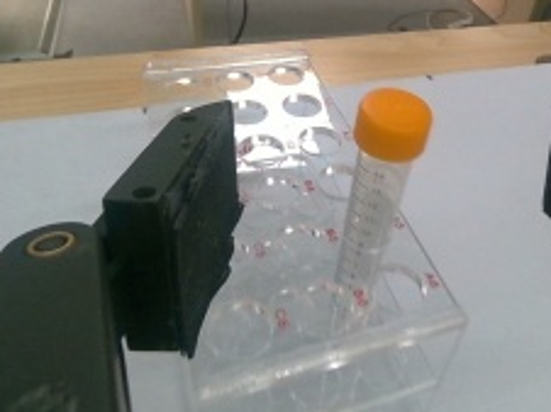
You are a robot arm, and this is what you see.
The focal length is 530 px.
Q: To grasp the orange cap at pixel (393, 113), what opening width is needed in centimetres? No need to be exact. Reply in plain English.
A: About 2 cm, judging by the image.
